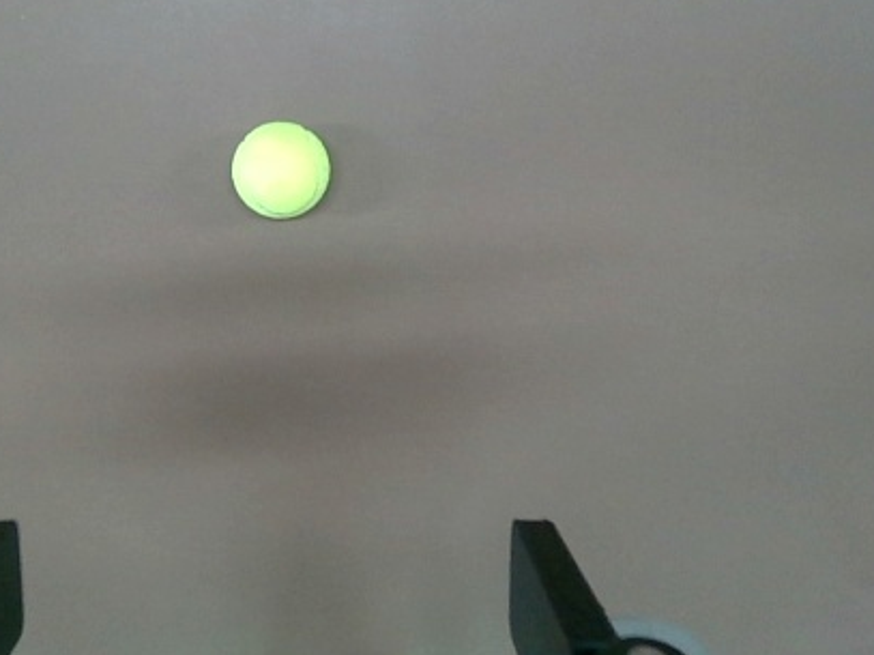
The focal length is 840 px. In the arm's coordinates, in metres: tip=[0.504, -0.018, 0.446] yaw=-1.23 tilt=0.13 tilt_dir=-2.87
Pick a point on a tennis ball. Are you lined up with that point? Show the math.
Tennis ball: pixel (284, 170)
Spot straight below the gripper: (309, 183)
Error right in the picture ≈ -0.016 m
Error up in the picture ≈ 0.010 m
Picture right, in the arm's axes = (cos(yaw), sin(yaw)) = (cos(-1.23), sin(-1.23)) = (0.334, -0.942)
Picture up, in the arm's axes = (-sin(yaw), cos(yaw)) = (0.942, 0.334)
Move = error right × picture right + error up × picture up = -0.016 × (0.334, -0.942) + 0.010 × (0.942, 0.334) = (0.004, 0.018) m
New position = tip + move = (0.504, -0.018) + (0.004, 0.018) = (0.508, 0.000) m
Length of the move = √(0.004² + 0.018²) = 0.018 m
Lined up (within 0.02 m)? 0.018 < 0.02, so yes
